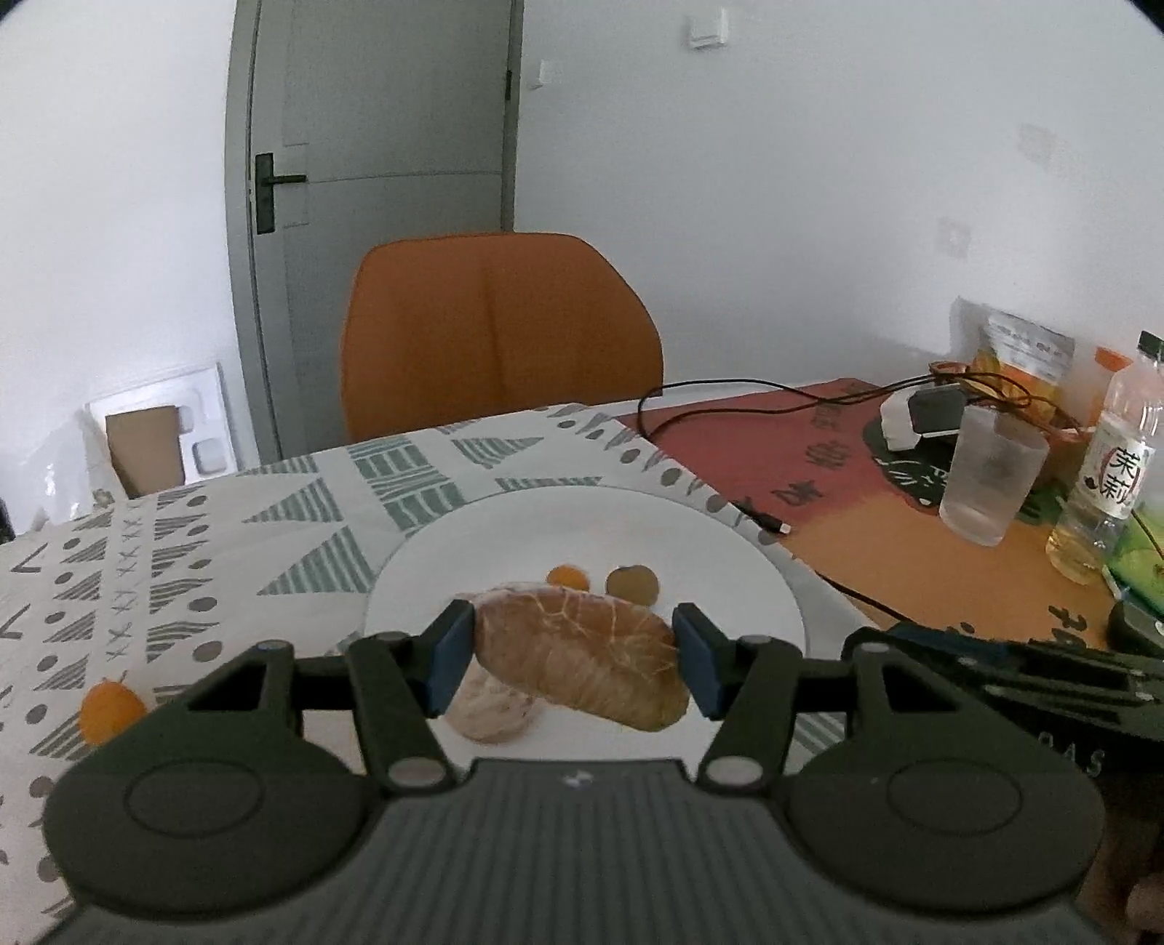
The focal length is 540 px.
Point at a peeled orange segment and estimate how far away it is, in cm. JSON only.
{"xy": [583, 655], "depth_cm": 12.6}
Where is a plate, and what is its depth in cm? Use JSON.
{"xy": [728, 553], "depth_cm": 28.3}
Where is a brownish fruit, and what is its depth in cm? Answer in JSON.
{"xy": [634, 584], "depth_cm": 27.0}
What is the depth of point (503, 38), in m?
1.226
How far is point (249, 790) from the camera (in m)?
0.048
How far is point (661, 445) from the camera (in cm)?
48.2
